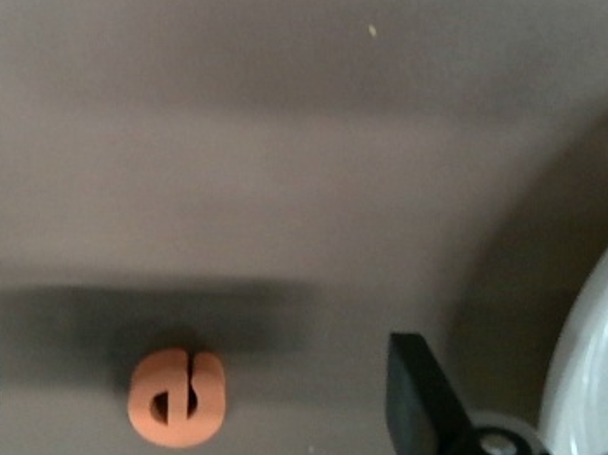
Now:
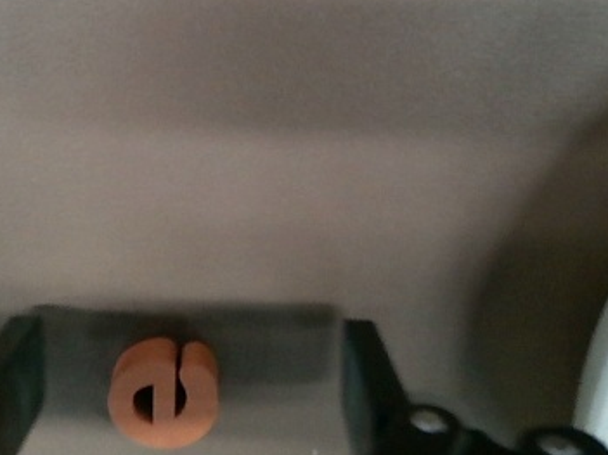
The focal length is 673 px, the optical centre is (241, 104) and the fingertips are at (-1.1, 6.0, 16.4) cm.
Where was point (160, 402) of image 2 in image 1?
[174, 406]
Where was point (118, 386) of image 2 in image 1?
[136, 393]
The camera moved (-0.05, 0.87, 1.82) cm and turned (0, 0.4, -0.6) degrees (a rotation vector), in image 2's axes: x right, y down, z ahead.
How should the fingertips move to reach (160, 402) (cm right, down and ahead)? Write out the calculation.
Same point in image 1: (174, 406)
Lens distortion: small
Without the rotation = (174, 406) rotated by (0, -0.4, 0.6) degrees = (166, 405)
Disparity in x = 166 − 160 = 6 px, too small to triangulate
Estimated depth ≈ 15.3 cm
Right of the camera = (x − centre x) × depth ÷ focal length = (160 − 241) × 15.3 ÷ 673 = -1.8 cm
Down from the camera = (y − centre y) × depth ÷ focal length = (402 − 104) × 15.3 ÷ 673 = 6.8 cm
From the fingertips = (right, down, depth) − fingertips = (-1.8, 6.8, 15.3) − (-1.1, 6.0, 16.4) = (-0.7, 0.8, -1.1) cm
Between the fingers? yes
